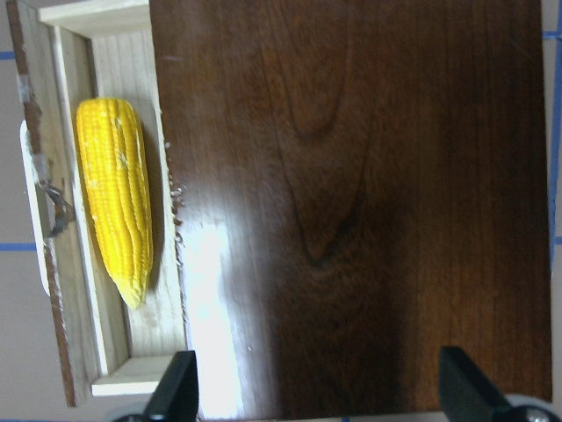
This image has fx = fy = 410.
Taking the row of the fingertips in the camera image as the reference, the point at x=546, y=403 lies below it.
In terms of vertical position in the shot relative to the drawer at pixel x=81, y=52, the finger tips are further down.
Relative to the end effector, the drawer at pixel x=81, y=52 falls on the left.
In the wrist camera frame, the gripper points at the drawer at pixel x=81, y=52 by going up.
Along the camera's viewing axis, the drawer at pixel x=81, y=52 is 36.6 cm out.
